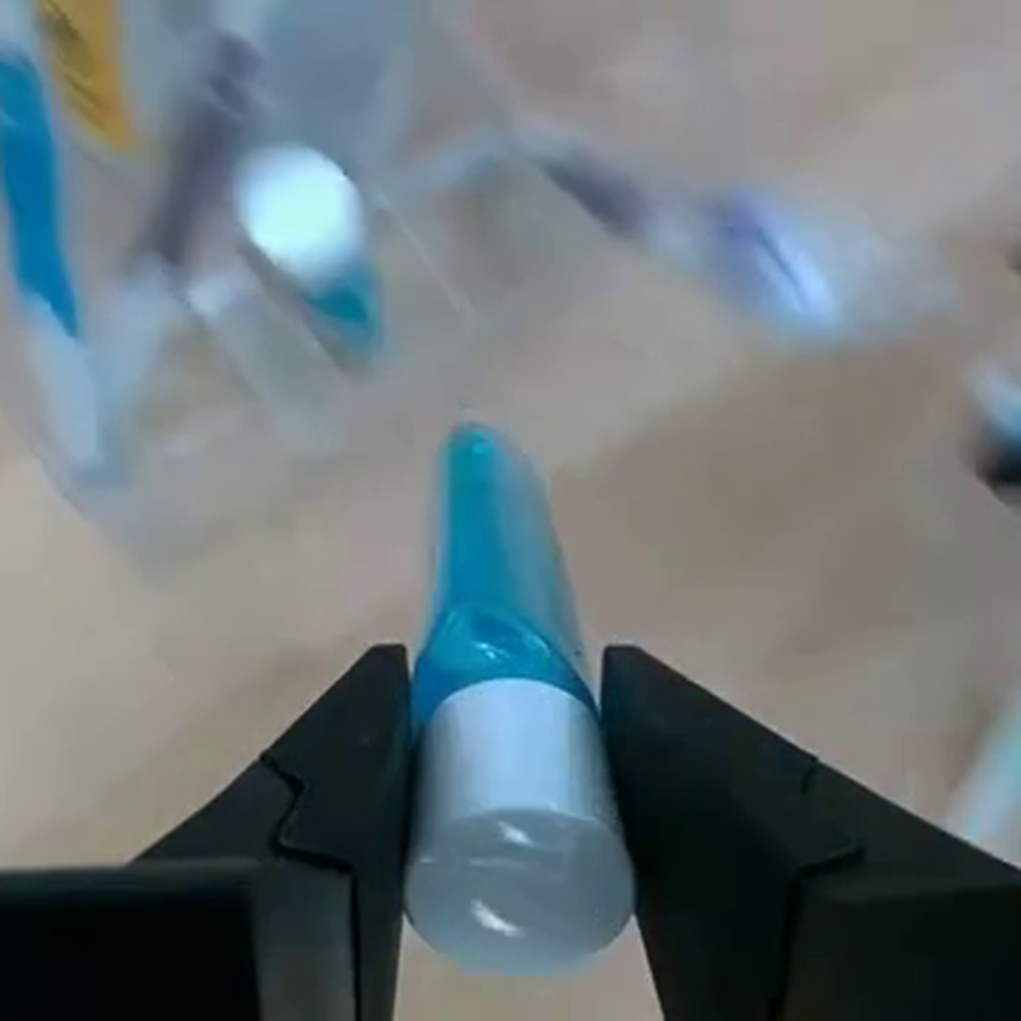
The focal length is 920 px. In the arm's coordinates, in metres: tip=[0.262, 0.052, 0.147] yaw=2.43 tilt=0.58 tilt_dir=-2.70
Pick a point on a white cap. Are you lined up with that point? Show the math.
White cap: at (517, 806)
Spot straight below the gripper: (506, 679)
Error right in the picture ~ -0.009 m
Error up in the picture ~ -0.011 m
Picture right, in the arm's axes = (cos(yaw), sin(yaw)) = (cos(2.43), sin(2.43)) = (-0.757, 0.653)
Picture up, in the arm's axes = (-sin(yaw), cos(yaw)) = (-0.653, -0.757)
Move = error right * picture right + error up * picture up = -0.009 * (-0.757, 0.653) + (-0.011) * (-0.653, -0.757) = (0.014, 0.002) m
New position = tip + move = (0.262, 0.052) + (0.014, 0.002) = (0.276, 0.054) m
Distance to move = sqrt(0.014**2 + 0.002**2) = 0.014 m
Lined up (within 0.02 m)? 0.014 < 0.02, so yes
